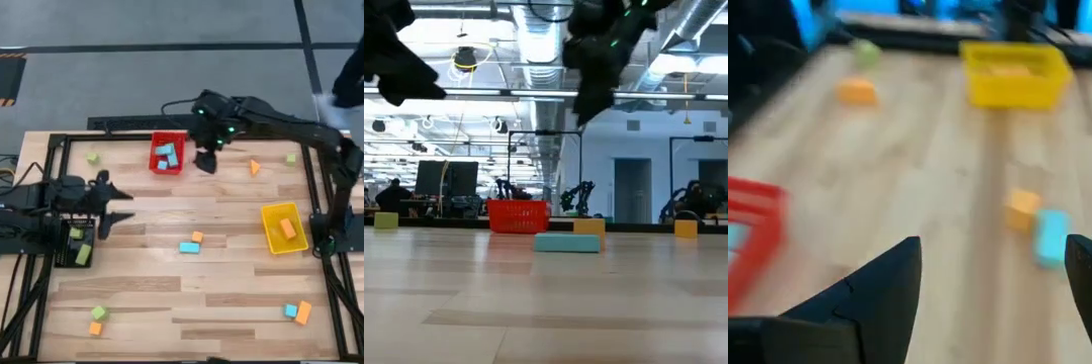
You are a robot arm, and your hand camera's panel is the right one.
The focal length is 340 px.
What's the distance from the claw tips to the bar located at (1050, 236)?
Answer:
Around 234 millimeters
